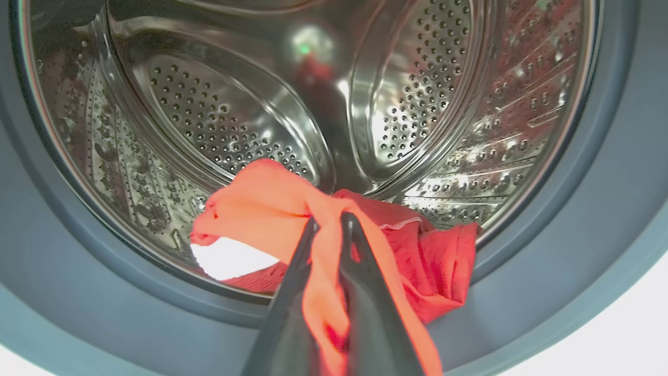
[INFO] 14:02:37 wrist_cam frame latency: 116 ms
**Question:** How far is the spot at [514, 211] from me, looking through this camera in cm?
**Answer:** 21.6 centimetres.

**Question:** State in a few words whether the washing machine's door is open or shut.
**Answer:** Open

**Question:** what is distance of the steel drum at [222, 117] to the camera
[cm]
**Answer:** 42.5 centimetres.

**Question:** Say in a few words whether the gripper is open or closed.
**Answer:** Mostly closed, pinching fabric

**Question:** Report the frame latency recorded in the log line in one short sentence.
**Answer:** The logged frame latency is 116 ms.

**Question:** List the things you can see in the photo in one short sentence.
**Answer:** A washing machine's metal drum with its grey rim, some red and white fabric, and a dark two-fingered gripper are in view.

